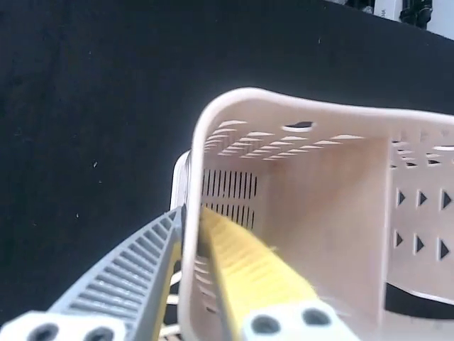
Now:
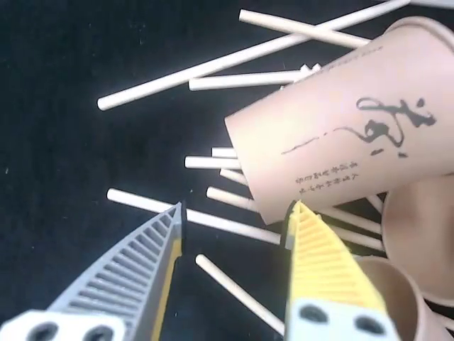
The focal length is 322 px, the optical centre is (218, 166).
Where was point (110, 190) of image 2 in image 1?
out of view
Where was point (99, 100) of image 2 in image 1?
out of view
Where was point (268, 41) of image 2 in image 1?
hidden
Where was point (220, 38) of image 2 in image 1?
hidden
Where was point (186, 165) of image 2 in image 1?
out of view
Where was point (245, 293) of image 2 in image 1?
out of view
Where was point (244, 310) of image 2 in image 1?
out of view
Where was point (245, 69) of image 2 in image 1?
hidden
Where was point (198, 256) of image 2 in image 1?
out of view
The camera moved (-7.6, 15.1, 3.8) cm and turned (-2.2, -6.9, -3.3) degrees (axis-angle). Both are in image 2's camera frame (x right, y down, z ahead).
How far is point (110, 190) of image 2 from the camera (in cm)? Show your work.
Match in image 1: out of view, so can't triangulate
Estimated depth ≈ 18.4 cm
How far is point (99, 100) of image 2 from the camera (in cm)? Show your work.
Match in image 1: out of view, so can't triangulate
Estimated depth ≈ 18.8 cm
